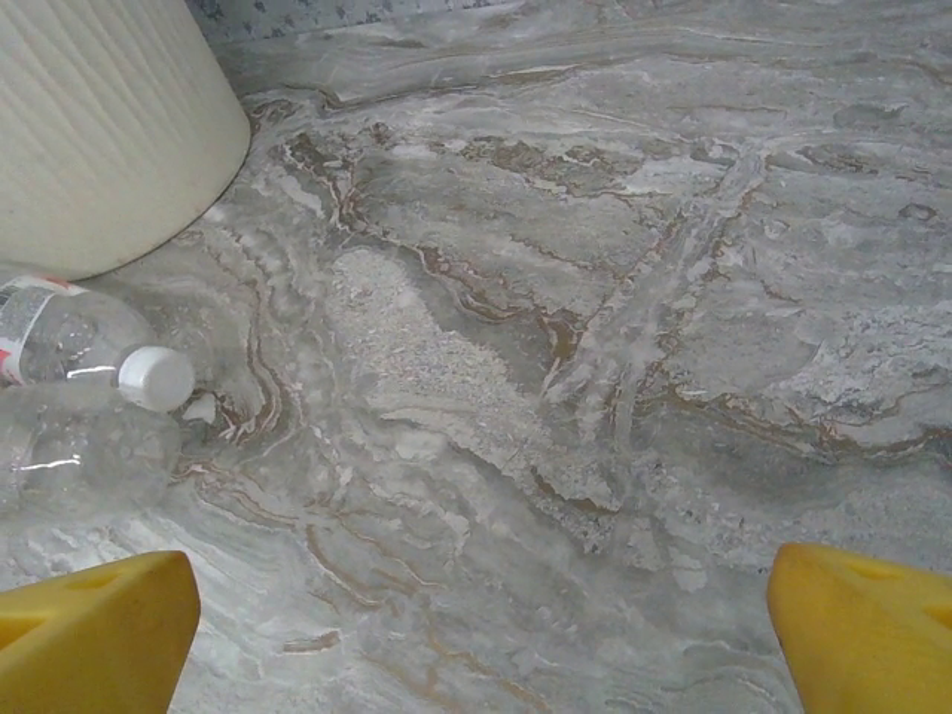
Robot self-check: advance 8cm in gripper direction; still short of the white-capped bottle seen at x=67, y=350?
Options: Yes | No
Yes
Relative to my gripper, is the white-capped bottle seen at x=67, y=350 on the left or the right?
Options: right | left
left
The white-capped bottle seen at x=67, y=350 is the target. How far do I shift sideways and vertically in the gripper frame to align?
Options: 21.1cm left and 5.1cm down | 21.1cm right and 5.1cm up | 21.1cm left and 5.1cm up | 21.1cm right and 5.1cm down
21.1cm left and 5.1cm down
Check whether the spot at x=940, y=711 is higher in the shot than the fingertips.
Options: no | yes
no
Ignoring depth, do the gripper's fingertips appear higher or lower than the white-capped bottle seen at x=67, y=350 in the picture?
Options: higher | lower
lower
